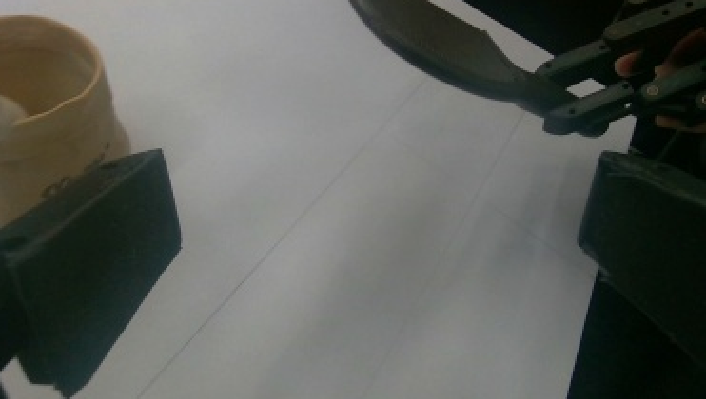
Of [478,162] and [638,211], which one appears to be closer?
[638,211]

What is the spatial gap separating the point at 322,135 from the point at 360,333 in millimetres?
147

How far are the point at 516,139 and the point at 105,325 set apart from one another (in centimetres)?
36.7

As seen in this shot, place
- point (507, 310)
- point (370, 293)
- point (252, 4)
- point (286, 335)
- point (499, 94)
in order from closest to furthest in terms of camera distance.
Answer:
point (499, 94), point (286, 335), point (370, 293), point (507, 310), point (252, 4)

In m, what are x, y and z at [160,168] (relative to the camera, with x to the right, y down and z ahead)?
(-0.038, -0.006, 0.081)

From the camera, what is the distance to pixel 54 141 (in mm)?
183

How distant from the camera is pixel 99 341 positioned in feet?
0.21

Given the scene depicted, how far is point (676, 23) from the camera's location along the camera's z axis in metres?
0.21

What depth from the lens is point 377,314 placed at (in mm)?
249

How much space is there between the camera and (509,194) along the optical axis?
33.3 cm

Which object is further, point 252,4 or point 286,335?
point 252,4

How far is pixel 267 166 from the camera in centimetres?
28.3

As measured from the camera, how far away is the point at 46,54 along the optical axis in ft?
0.68

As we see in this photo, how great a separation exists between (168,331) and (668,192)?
21.9 cm

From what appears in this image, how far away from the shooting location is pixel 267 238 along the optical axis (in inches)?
10.07

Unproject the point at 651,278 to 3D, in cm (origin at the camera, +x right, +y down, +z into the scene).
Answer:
(5.2, 1.4, 7.2)

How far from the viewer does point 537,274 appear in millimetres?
299

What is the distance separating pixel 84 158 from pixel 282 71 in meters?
0.17

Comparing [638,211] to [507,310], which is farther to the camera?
[507,310]

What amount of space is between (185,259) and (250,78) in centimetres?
15.7

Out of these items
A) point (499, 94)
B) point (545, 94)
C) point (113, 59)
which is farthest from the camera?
point (113, 59)

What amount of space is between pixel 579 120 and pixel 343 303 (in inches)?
6.44

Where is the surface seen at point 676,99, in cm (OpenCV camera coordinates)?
(15.7, -4.8, 20.0)
